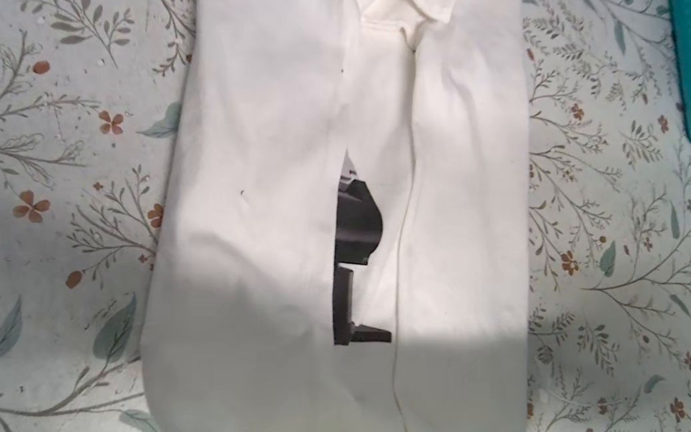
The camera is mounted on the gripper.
| point x=101, y=312 range from camera | 19 centimetres |
| point x=192, y=333 distance from lens | 21 centimetres |
| point x=608, y=29 observed depth | 48 centimetres |
| point x=35, y=107 observed depth | 20 centimetres |
| depth offset point x=468, y=69 relative to point x=15, y=61 | 16 centimetres |
| point x=159, y=363 distance to camera | 20 centimetres |
